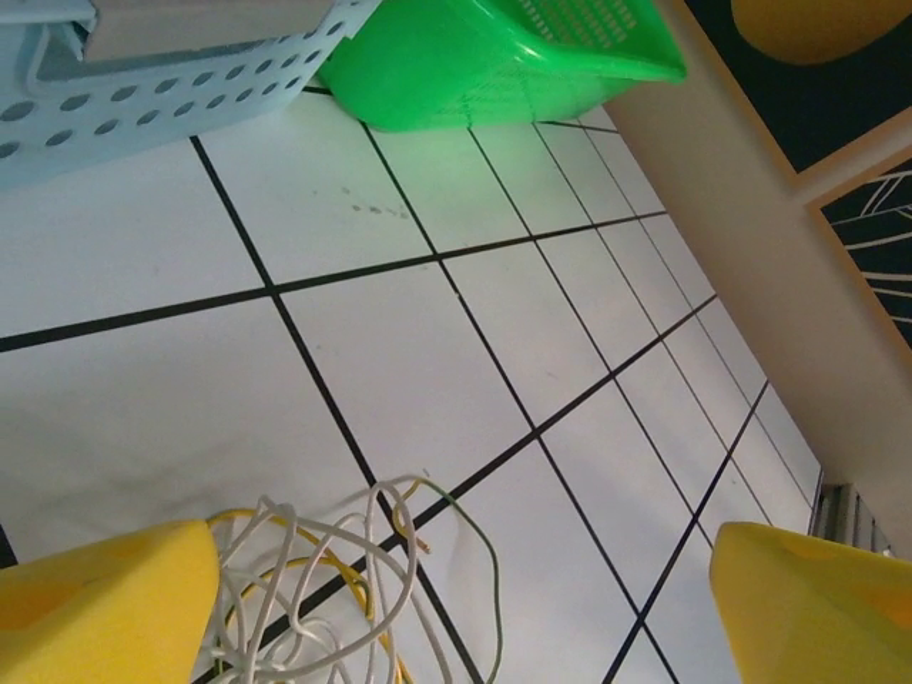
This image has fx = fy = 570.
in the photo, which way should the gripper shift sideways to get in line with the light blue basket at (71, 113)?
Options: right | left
left
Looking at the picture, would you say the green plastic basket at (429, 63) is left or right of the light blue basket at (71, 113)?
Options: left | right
right
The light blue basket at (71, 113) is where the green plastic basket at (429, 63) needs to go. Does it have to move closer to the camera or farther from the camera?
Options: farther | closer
closer
